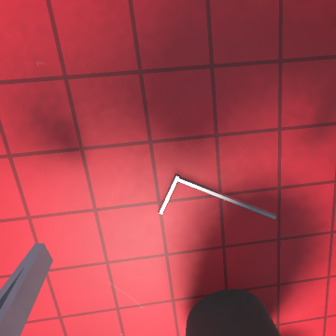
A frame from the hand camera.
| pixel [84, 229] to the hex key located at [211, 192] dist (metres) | 0.07 |
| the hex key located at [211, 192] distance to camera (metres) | 0.15 |
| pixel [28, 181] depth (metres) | 0.15 |
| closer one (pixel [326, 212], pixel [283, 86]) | pixel [283, 86] |
